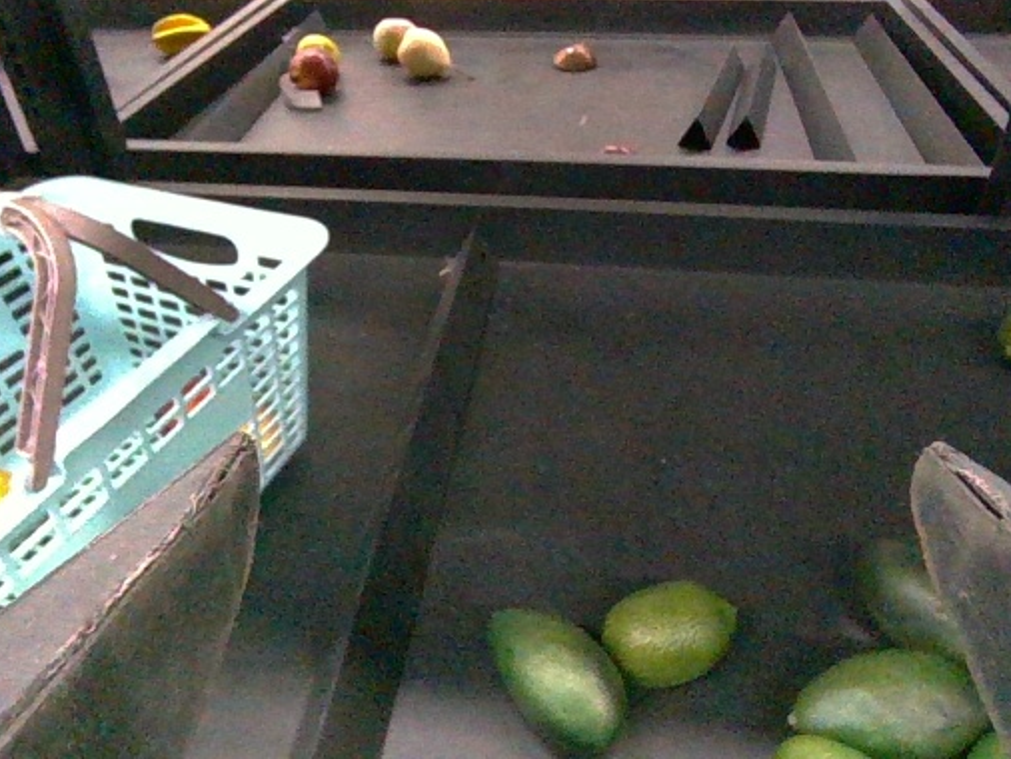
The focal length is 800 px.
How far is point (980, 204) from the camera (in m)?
0.878
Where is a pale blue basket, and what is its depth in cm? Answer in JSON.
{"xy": [166, 380], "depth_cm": 42.0}
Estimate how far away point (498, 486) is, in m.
0.619
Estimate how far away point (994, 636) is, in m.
0.085
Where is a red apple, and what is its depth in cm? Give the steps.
Position in the image: (312, 70)
Opposite edges: (290, 63), (338, 76)
Size in pixels = sqrt((338 - 290)^2 + (76 - 63)^2) = 50 px
Real size: about 8.0 cm
Distance = focal length * real size / size in pixels = 800 * 8.0 / 50 = 128.0 cm
